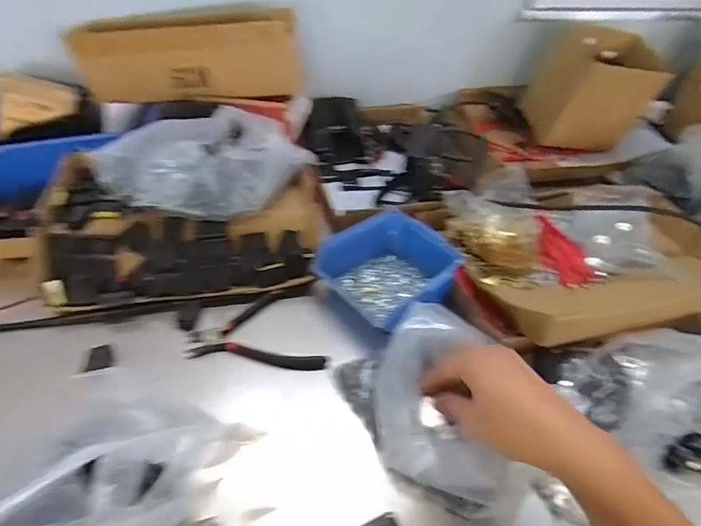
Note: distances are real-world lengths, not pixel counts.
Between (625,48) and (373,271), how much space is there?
67.6 cm

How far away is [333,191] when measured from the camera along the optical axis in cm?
71.4

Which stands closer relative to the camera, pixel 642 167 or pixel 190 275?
pixel 190 275

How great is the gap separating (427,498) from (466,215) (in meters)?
0.327

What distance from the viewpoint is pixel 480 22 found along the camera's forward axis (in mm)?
844

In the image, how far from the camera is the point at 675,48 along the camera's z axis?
947mm

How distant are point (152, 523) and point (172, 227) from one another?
0.317 metres

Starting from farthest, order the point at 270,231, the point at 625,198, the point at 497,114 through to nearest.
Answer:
the point at 497,114 → the point at 625,198 → the point at 270,231

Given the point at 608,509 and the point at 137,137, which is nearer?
the point at 608,509

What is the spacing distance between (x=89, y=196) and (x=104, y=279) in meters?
0.113

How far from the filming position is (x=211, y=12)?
0.587m

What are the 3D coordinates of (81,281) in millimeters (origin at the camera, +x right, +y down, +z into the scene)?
(-309, 21, 522)

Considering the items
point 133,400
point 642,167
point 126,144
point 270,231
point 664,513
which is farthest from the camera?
point 642,167

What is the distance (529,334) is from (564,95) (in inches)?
18.47

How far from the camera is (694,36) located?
0.915m

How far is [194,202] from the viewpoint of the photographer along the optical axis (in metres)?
0.529

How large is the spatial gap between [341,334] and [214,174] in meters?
0.237

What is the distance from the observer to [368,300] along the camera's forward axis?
0.543 metres

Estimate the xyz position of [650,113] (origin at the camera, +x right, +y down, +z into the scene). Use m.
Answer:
(0.597, -0.297, 0.903)

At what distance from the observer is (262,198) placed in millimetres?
546

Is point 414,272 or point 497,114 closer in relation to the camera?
point 414,272

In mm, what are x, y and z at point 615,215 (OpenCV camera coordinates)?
(369, -66, 630)

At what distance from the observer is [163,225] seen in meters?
0.545
